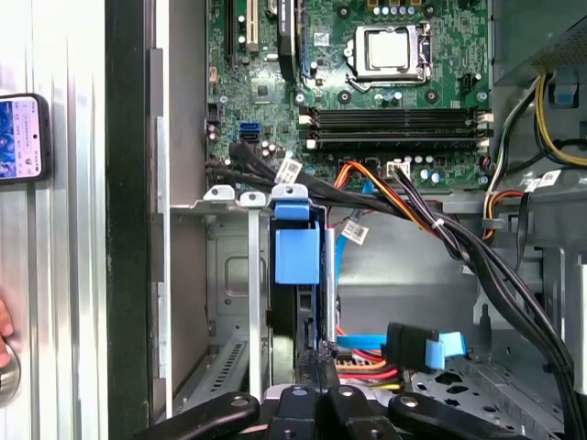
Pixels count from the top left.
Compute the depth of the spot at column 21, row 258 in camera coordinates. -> 33.8 centimeters
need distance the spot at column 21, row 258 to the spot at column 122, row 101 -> 26.9 centimeters
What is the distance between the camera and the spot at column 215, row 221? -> 32.8 centimeters
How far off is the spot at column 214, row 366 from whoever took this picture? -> 26.4 centimeters
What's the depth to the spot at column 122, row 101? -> 15.9 centimeters
